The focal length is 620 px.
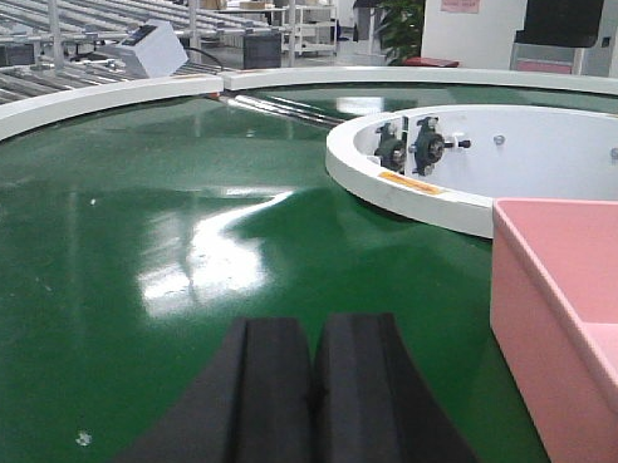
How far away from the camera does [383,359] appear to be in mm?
103

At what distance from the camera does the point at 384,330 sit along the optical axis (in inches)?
4.41

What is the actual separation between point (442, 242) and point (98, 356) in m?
0.343

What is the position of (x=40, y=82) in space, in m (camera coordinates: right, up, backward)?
(-0.665, 0.372, -1.541)

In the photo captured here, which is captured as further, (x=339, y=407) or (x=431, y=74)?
(x=431, y=74)

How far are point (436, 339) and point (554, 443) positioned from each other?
12.7 cm

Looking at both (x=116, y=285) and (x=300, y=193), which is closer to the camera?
(x=116, y=285)

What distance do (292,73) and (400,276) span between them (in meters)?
0.991

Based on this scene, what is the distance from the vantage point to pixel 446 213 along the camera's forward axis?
0.632 meters

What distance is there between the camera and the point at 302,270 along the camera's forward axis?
550mm

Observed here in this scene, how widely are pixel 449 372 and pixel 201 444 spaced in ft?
1.177

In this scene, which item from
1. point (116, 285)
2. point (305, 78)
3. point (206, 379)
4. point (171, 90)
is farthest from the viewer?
point (305, 78)

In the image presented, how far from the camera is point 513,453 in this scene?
0.350m

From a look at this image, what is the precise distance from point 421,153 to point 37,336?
2.458ft

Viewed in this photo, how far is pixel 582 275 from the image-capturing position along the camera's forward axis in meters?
0.463

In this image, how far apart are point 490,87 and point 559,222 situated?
1193 millimetres

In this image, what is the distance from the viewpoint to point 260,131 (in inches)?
40.11

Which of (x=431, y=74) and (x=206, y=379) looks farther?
(x=431, y=74)

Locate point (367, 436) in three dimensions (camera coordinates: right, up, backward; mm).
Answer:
(8, -28, -87)

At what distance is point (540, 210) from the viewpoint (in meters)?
0.449

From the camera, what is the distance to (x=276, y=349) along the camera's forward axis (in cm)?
11.1

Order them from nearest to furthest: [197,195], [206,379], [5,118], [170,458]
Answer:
[170,458]
[206,379]
[197,195]
[5,118]

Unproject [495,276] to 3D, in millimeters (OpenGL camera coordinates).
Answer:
(135, -33, -455)
